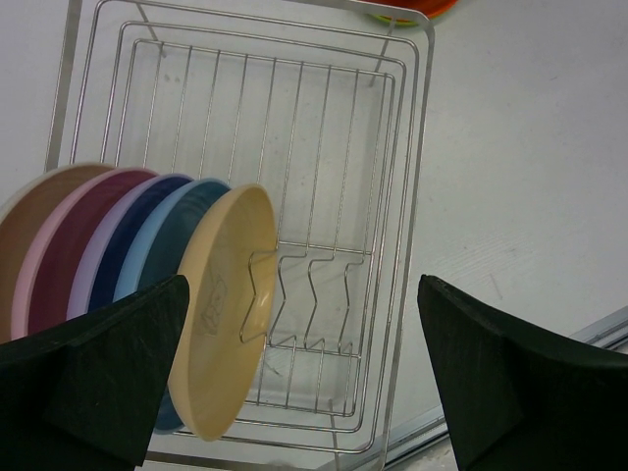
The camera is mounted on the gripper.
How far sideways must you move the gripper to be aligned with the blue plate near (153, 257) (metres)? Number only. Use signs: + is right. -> -0.091
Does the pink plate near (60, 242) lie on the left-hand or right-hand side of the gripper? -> left
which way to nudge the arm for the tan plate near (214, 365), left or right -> left
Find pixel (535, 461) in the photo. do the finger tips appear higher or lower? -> Higher
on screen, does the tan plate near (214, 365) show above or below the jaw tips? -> Below
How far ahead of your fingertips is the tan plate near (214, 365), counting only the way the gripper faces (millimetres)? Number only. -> 30
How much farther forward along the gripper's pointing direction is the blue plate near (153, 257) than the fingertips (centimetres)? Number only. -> 5.4
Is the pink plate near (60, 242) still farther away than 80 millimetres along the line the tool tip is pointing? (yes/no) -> No
